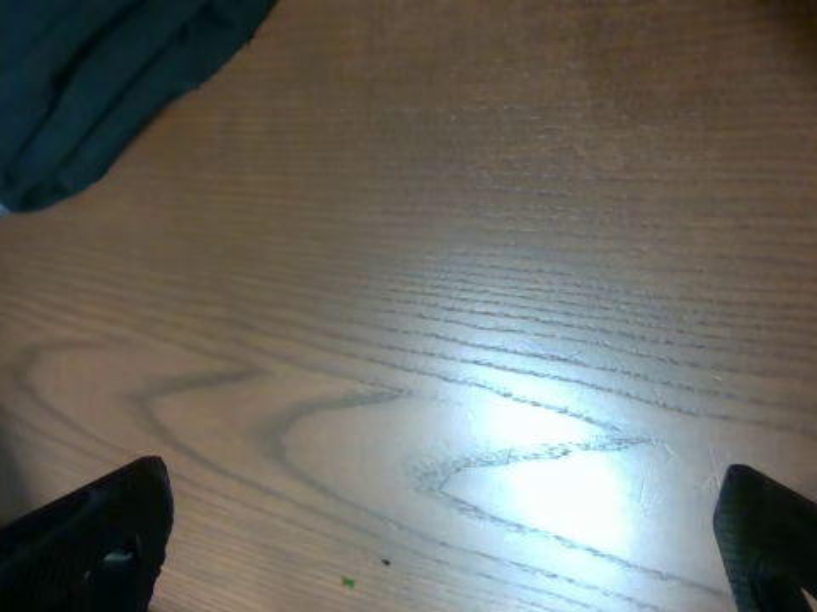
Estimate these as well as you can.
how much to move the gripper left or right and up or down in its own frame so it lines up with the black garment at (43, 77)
To line the gripper up with the black garment at (43, 77) in its own frame, it should move 0.211 meters left and 0.060 meters up.
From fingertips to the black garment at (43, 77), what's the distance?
The straight-line distance between the gripper tips and the black garment at (43, 77) is 0.322 meters.
